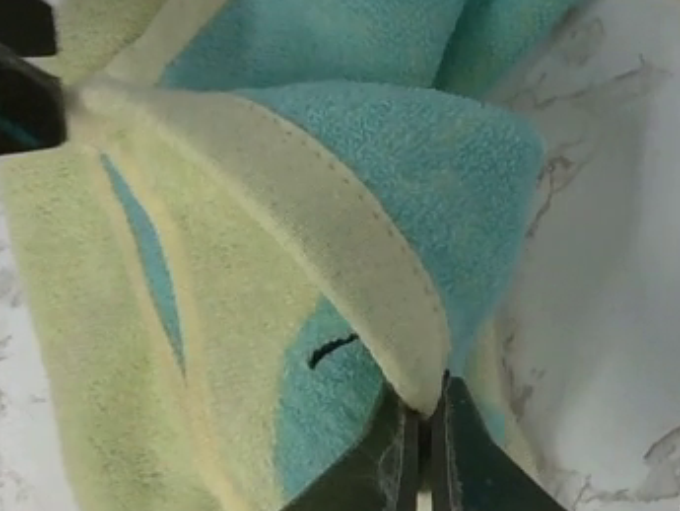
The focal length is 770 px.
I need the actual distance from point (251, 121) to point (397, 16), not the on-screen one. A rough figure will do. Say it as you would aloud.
four centimetres
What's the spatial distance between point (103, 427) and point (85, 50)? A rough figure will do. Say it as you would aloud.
eleven centimetres
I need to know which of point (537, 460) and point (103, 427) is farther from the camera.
point (103, 427)
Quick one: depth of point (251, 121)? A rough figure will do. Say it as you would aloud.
fourteen centimetres
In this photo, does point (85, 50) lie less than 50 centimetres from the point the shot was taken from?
yes
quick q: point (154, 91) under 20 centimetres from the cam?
yes
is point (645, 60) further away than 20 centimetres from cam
no
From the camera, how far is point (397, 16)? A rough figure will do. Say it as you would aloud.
fifteen centimetres
